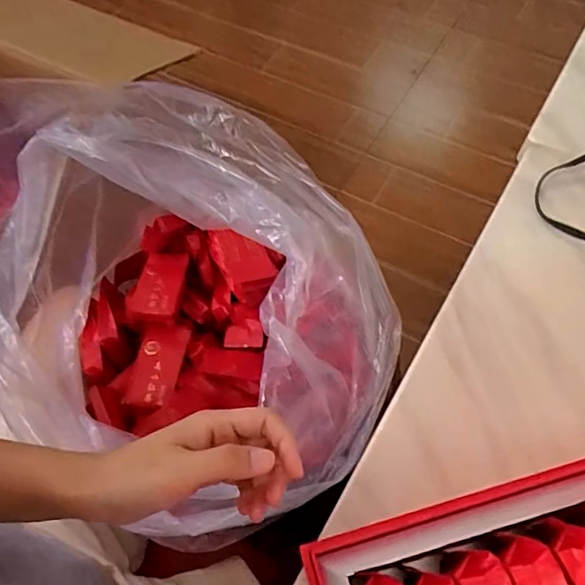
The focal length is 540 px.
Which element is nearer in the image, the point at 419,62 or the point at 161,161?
the point at 161,161

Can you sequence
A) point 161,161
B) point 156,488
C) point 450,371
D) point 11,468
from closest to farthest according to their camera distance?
point 156,488
point 11,468
point 450,371
point 161,161

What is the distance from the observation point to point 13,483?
0.318 metres

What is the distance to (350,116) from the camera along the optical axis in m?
1.532

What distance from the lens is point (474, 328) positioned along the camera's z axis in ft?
1.313

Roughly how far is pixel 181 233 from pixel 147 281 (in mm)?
74

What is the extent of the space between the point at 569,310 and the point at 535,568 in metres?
0.201

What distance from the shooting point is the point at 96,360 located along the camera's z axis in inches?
24.60

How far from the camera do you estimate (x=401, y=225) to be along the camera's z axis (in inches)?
49.47

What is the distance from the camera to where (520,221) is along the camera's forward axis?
457 millimetres

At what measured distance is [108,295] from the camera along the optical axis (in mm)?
681

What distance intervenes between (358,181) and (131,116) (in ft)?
3.189

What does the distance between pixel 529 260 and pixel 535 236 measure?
29mm

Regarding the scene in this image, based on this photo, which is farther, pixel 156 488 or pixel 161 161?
pixel 161 161

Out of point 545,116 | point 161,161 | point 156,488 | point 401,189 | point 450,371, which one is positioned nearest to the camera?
point 156,488

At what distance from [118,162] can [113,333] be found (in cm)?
23.3

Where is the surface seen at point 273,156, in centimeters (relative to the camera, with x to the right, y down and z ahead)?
(-1.8, -12.3, 49.5)

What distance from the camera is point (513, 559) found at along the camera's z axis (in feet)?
0.932

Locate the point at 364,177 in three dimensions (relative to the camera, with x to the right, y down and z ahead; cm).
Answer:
(19.0, -30.0, 142.8)

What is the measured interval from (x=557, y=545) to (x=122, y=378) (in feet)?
1.591

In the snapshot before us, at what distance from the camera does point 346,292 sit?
1.494ft

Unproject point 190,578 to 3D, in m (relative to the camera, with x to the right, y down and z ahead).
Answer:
(-0.105, 0.293, 0.532)

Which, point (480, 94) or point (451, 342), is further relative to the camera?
point (480, 94)
